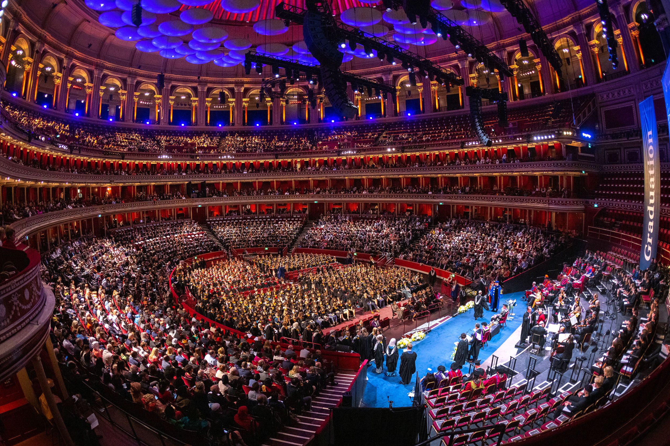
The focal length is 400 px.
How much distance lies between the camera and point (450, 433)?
4.69 meters

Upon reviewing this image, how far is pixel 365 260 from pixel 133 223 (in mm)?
20373

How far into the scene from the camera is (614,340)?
1051 cm

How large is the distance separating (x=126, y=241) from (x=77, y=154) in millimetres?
6975

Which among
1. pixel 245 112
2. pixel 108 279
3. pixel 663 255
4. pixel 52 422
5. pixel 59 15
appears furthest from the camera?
pixel 245 112

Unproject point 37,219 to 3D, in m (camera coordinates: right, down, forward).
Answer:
(-13.59, -0.17, 17.52)

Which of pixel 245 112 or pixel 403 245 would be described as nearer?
pixel 403 245

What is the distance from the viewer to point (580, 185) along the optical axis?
2712 cm

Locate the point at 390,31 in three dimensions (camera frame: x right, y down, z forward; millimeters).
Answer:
(4079, -14343, 29360)

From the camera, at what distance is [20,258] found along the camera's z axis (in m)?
7.32

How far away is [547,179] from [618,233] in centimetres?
983

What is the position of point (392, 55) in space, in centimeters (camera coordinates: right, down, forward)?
(273, -806, 1891)

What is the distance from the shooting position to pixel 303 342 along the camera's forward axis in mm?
13389

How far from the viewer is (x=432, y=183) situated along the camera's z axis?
3706 cm

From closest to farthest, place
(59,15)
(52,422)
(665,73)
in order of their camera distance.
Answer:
(52,422) < (665,73) < (59,15)

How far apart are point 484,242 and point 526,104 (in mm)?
14997

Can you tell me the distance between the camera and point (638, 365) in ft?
27.2

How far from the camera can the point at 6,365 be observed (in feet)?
17.1

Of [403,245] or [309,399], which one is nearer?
[309,399]

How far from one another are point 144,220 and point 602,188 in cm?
3556

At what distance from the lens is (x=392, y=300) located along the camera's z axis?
18649mm

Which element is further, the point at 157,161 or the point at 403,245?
the point at 157,161

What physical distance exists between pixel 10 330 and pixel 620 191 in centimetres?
2880
